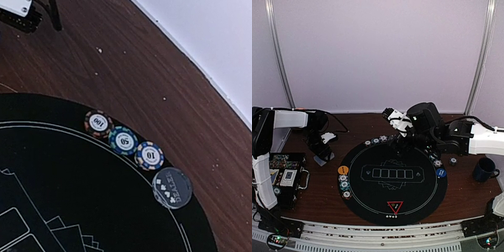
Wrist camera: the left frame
To pick up the grey dealer button located at 171,188, how wide is it across? [millimeters] A rough figure will do. Answer: 61 millimeters
depth of the grey dealer button located at 171,188
[millimeters] A rough figure will do. Answer: 387 millimeters
